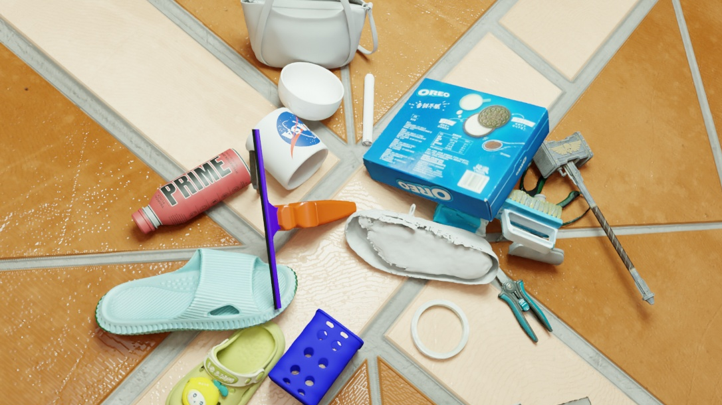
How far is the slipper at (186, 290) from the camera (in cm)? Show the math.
Opposite edges: (99, 300), (296, 290)
Real size parallel to the image plane ≈ 27.7 cm
Size in pixels = √((296 − 99)² + (300 − 290)²) = 197 px
Focal length ≈ 610 px
Depth = focal length × real size ÷ size in pixels = 610 × 27.7 ÷ 197 = 85.8 cm
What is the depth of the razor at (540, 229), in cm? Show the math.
Opposite edges: (536, 194), (535, 260)
Real size parallel to the image plane ≈ 11.1 cm
Size in pixels = √((536 − 535)² + (260 − 194)²) = 66 px
Depth = focal length × real size ÷ size in pixels = 610 × 11.1 ÷ 66 = 102.6 cm
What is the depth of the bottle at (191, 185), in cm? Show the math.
Opposite edges: (136, 225), (245, 163)
Real size parallel to the image plane ≈ 18.7 cm
Size in pixels = √((245 − 136)² + (225 − 163)²) = 125 px
Depth = focal length × real size ÷ size in pixels = 610 × 18.7 ÷ 125 = 91.3 cm
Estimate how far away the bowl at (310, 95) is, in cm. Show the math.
Opposite edges: (277, 91), (344, 91)
Real size parallel to the image plane ≈ 10.8 cm
Size in pixels = 344 − 277 = 67 px
Depth = focal length × real size ÷ size in pixels = 610 × 10.8 ÷ 67 = 98.3 cm
